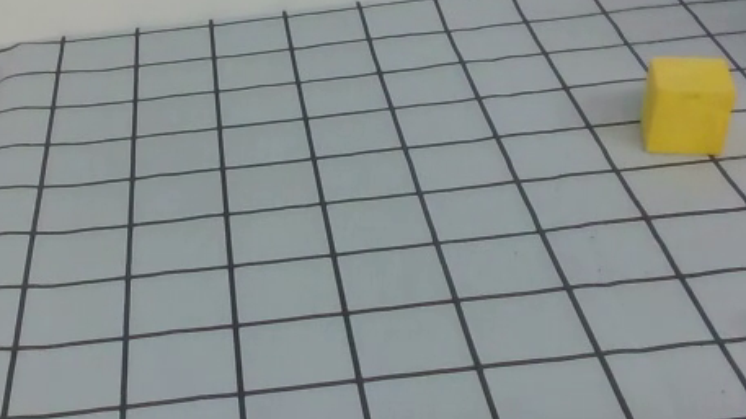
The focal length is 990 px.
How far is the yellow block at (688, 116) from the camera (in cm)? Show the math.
Actual size ≈ 5.2 cm
Edge pixels: (687, 151), (690, 57)
Size in the image = √((690 - 687)² + (151 - 57)²) = 94 px
Depth = focal length · actual size / size in the image = 990 · 5.2 / 94 = 54.8 cm
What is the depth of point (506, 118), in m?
0.587
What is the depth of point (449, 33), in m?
0.673
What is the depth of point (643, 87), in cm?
60.3
